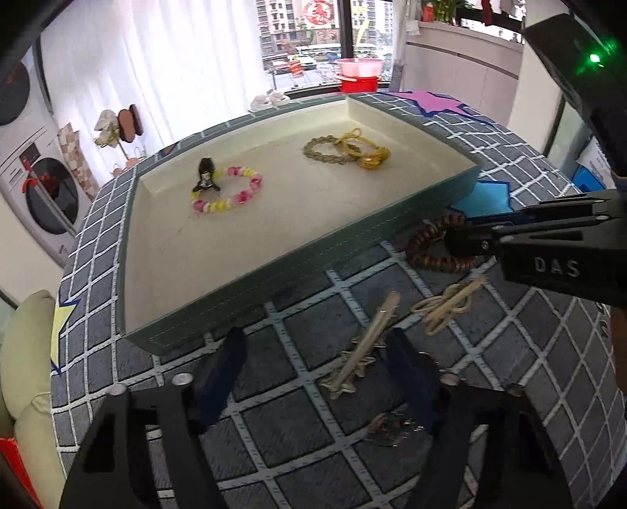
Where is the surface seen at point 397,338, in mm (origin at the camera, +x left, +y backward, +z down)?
(-35, -98, 31)

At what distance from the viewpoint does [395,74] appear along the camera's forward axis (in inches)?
57.35

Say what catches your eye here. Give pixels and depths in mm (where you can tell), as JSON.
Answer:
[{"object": "gold star hair clip", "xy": [353, 360], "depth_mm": 116}, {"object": "tray", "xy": [274, 274], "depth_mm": 123}, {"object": "braided bracelet", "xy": [325, 151]}, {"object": "yellow cord bracelet", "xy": [368, 153]}, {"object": "black star clip", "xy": [206, 176], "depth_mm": 199}]

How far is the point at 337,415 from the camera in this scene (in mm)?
102

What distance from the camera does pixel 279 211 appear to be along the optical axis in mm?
181

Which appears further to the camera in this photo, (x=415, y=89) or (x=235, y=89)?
(x=415, y=89)

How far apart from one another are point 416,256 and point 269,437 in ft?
0.442

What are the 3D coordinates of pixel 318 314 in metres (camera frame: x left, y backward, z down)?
(-0.001, -0.135, 0.027)

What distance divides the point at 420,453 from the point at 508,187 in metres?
0.264

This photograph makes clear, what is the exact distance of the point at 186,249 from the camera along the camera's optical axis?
0.168m

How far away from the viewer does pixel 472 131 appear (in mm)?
268

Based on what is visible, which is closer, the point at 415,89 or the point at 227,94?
the point at 227,94

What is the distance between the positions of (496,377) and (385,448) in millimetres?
75

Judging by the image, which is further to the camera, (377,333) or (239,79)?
(239,79)

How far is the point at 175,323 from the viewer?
4.28 inches

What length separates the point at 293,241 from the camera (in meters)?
0.162

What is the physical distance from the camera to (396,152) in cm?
22.4

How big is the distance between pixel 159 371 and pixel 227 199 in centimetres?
14.1
